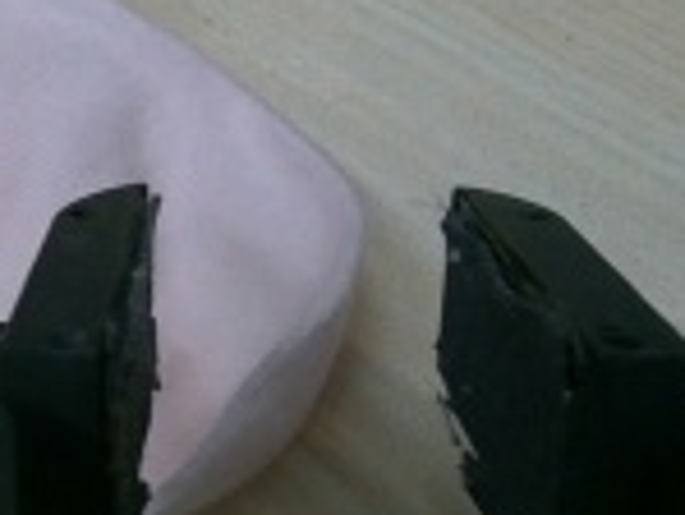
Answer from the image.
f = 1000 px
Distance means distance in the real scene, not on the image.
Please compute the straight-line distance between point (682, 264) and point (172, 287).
Somewhere around 2.6 in.
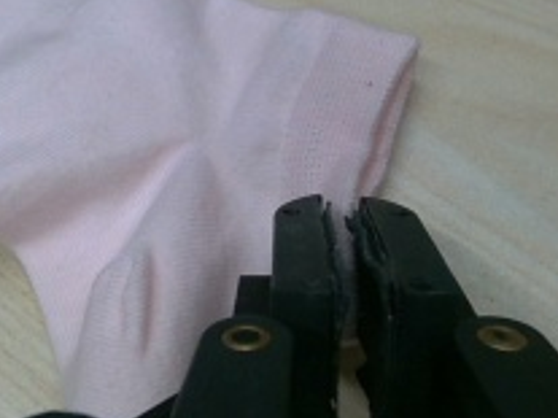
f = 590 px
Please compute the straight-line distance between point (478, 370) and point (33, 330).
Somewhere around 3.5 in.
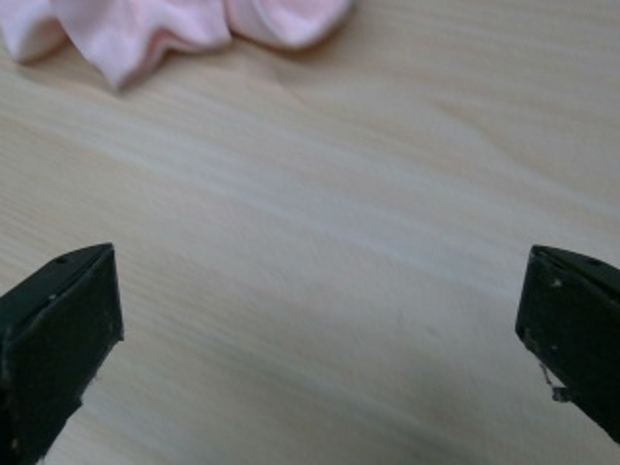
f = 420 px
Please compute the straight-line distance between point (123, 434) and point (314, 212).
Somewhere around 3.5 in.
